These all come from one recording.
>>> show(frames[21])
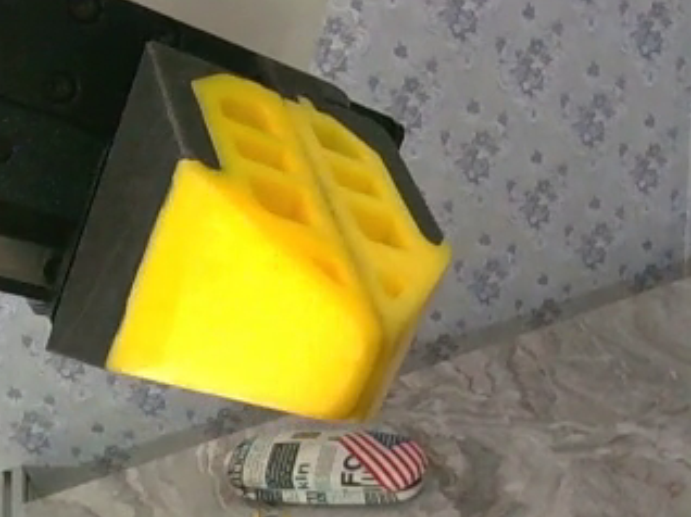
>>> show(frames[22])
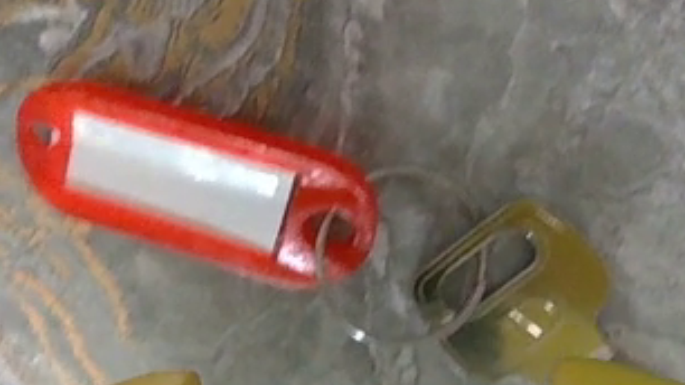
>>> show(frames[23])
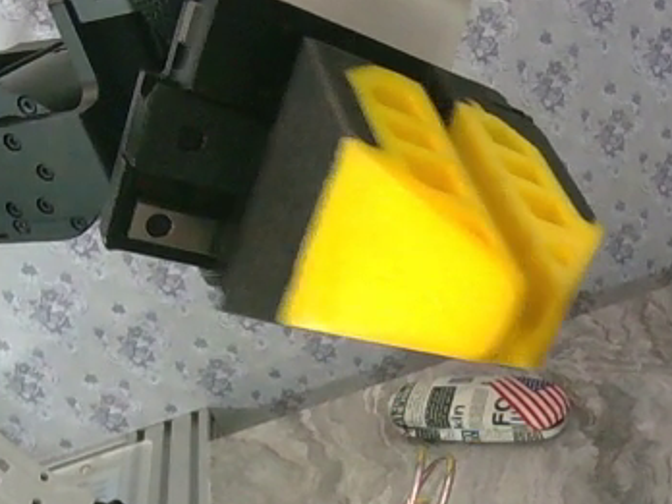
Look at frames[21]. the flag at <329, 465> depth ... 655 millimeters
